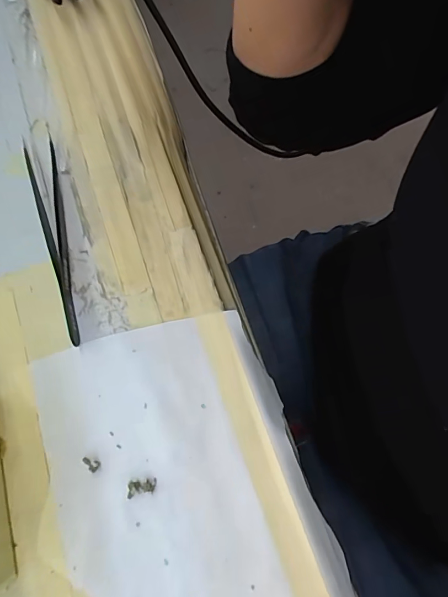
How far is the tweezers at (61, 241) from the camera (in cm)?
21.3
